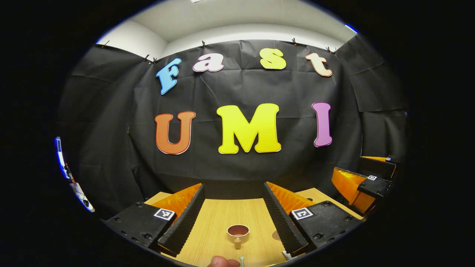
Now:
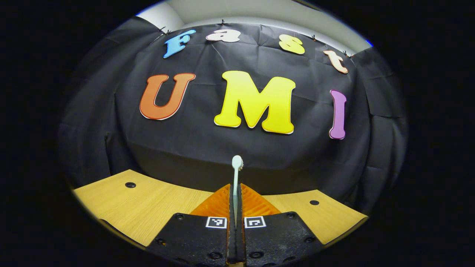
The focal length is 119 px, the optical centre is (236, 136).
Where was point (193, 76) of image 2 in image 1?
[194, 114]
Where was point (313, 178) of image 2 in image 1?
[308, 179]
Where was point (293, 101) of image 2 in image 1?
[278, 124]
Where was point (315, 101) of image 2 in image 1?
[298, 117]
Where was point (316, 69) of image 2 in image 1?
[299, 82]
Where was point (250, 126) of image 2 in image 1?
[246, 151]
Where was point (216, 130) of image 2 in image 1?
[222, 157]
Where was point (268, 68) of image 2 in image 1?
[253, 95]
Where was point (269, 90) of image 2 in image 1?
[257, 118]
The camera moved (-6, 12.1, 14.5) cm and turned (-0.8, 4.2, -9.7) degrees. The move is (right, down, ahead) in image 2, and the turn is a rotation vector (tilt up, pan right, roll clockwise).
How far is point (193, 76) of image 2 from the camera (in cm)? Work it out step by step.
Match in image 1: (194, 114)
Lens distortion: too large to triangulate
Estimated depth ≈ 44.9 cm
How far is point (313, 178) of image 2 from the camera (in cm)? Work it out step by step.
Match in image 1: (308, 179)
Lens distortion: too large to triangulate
Estimated depth ≈ 47.1 cm
